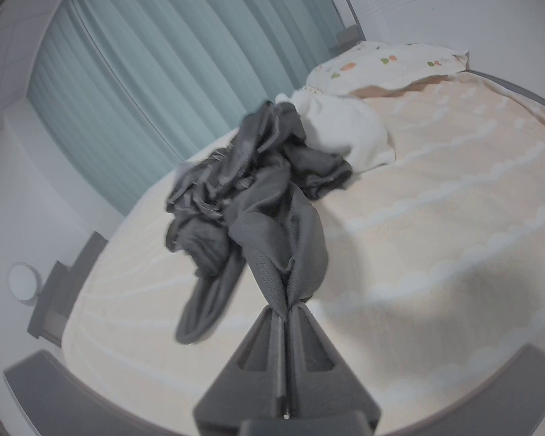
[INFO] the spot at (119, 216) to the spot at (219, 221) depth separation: 193.3cm
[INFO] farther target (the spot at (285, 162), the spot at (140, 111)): the spot at (140, 111)
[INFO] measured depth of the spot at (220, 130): 135.9cm
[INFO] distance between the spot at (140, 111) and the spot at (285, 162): 179.2cm
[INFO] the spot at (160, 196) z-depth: 83.4cm
